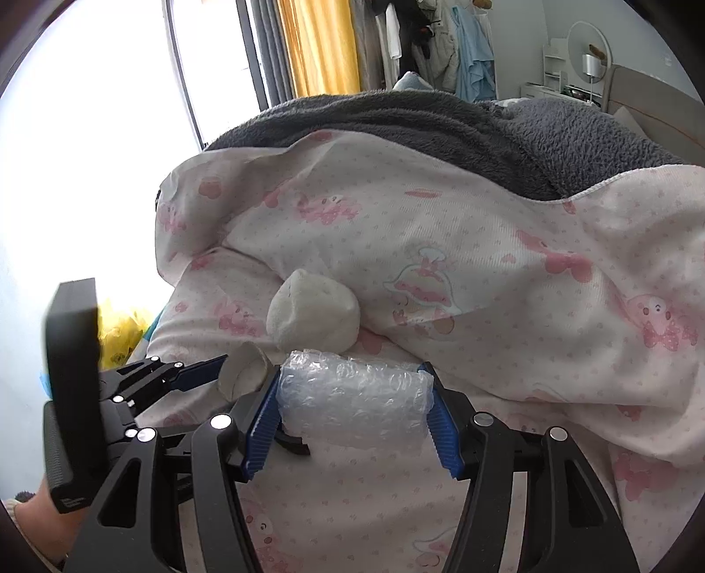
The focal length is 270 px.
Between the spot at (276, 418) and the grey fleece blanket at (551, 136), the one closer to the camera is the spot at (276, 418).
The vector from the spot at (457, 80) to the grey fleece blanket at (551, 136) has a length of 184.8 cm.
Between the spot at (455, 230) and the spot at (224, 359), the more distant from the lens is the spot at (224, 359).
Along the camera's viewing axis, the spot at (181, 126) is 147.3 cm out.
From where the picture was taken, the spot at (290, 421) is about 10.0 cm away.
